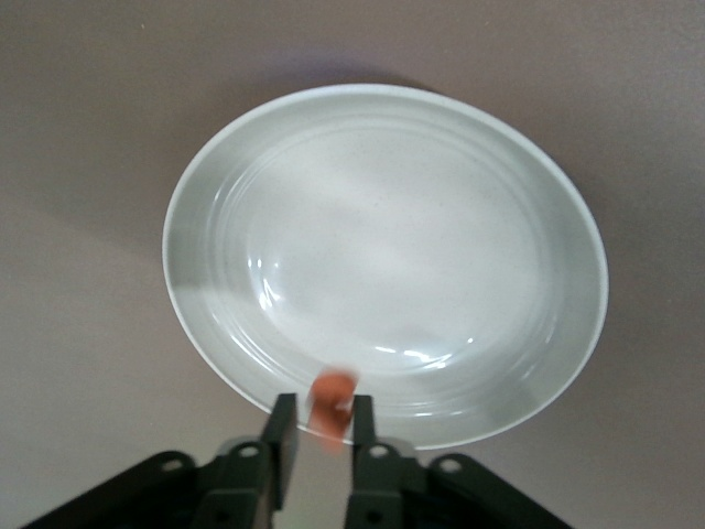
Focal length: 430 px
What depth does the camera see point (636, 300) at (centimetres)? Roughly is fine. around 20 cm
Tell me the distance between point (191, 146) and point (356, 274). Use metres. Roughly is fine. around 0.10 m
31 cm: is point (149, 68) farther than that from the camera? no
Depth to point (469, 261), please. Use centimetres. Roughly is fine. around 20 cm
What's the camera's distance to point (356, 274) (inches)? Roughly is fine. around 8 in
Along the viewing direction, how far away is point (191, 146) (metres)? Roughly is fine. around 0.19 m
